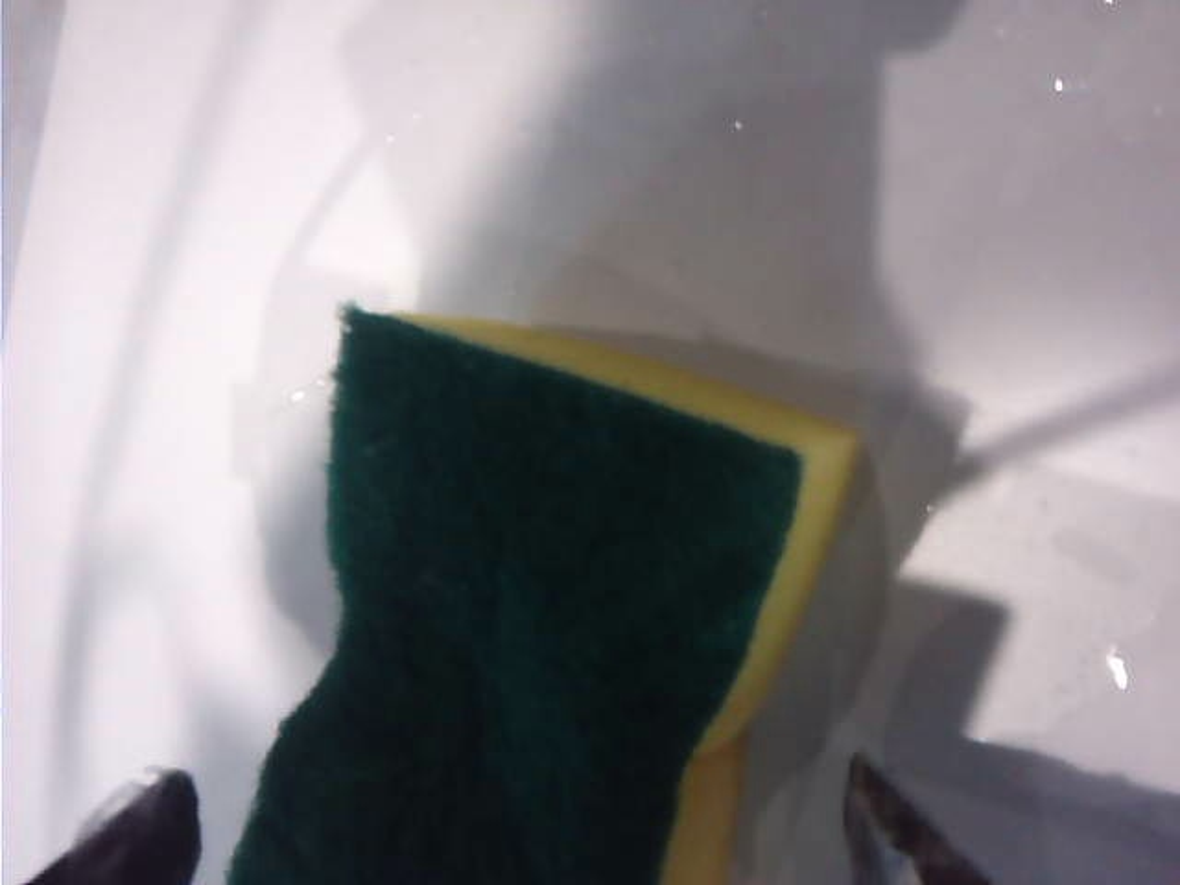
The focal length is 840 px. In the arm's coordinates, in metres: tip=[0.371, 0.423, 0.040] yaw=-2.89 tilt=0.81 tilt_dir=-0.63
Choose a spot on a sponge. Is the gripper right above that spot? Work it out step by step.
Sponge: at (579, 530)
Where the gripper would land: (569, 745)
Error right in the picture ~ 0.002 m
Error up in the picture ~ 0.026 m
Picture right, in the arm's axes = (cos(yaw), sin(yaw)) = (cos(-2.89), sin(-2.89)) = (-0.969, -0.249)
Picture up, in the arm's axes = (-sin(yaw), cos(yaw)) = (0.249, -0.969)
Move = error right * picture right + error up * picture up = 0.002 * (-0.969, -0.249) + 0.026 * (0.249, -0.969) = (0.005, -0.026) m
New position = tip + move = (0.371, 0.423) + (0.005, -0.026) = (0.376, 0.397) m
Length of the move = sqrt(0.005**2 + (-0.026)**2) = 0.026 m
Lined up (within 0.02 m)? 0.026 >= 0.02, so no
